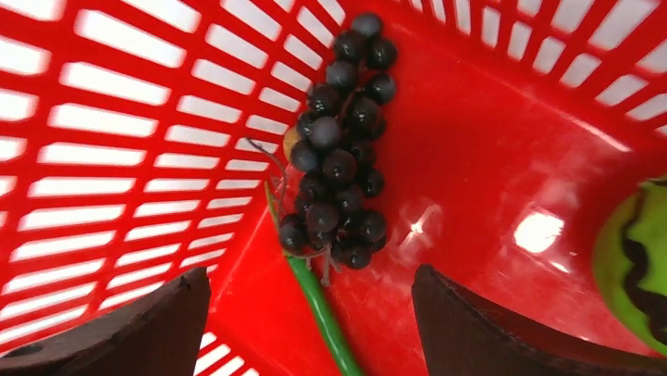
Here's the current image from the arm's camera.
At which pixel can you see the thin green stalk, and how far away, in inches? (338, 343), 10.3 inches
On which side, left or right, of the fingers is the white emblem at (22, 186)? I don't see any white emblem in this image.
